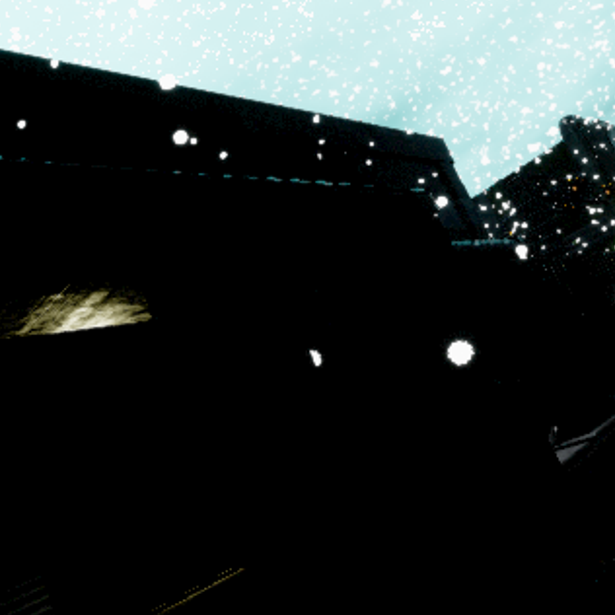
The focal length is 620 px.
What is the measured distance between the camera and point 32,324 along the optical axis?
20.2ft

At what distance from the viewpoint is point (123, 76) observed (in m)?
12.5

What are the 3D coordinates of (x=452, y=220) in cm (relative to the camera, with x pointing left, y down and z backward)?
(-452, -278, -2112)

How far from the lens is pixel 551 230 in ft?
75.6

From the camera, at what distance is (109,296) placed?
6384 millimetres

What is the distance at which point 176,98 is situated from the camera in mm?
13373

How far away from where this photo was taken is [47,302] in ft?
19.1

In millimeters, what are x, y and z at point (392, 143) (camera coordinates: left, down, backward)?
(-2436, -5046, -19923)

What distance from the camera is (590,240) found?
4276 cm

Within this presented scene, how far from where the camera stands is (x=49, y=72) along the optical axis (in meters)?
11.1

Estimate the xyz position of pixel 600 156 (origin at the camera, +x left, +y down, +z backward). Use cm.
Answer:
(-1782, -932, -4188)

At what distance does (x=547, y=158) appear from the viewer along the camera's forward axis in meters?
44.0
